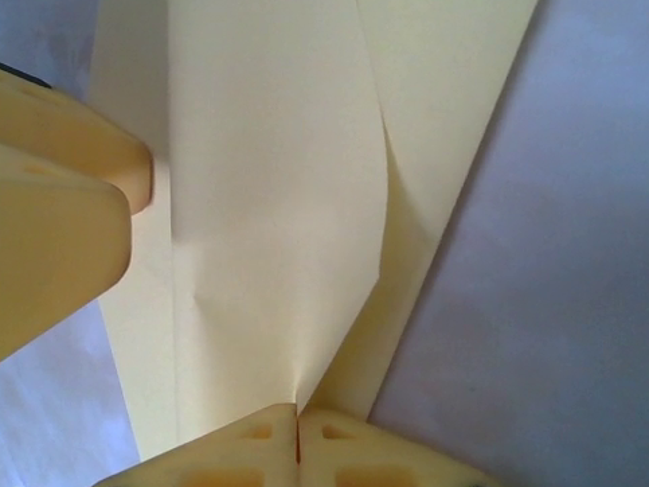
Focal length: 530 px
The spot at pixel (282, 462) lies at roughly 7.1 cm from the camera.
The distance of the spot at pixel (45, 175) from the spot at pixel (383, 369) is about 5.9 cm.
Measured from the camera, the spot at pixel (43, 260) is 7.1 cm away.
The camera is separated from the spot at pixel (45, 175) by 7.2 cm.
